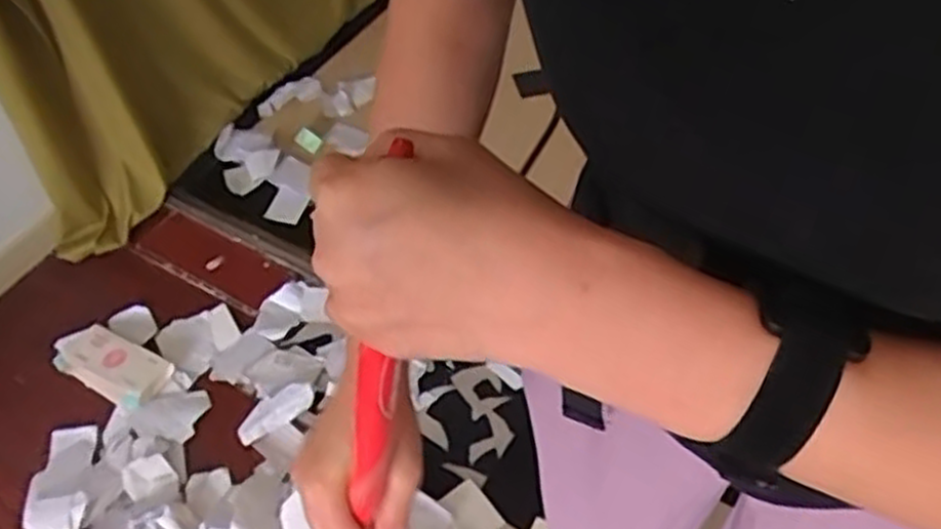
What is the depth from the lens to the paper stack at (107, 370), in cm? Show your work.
Edges: (59, 339), (157, 393)
Actual size across the view ≈ 21.4 cm
Size in the image = √((157 − 59)² + (393 − 339)²) = 112 px
Focal length ≈ 820 px
Depth = focal length × actual size / size in the image = 820 × 21.4 / 112 = 156.7 cm
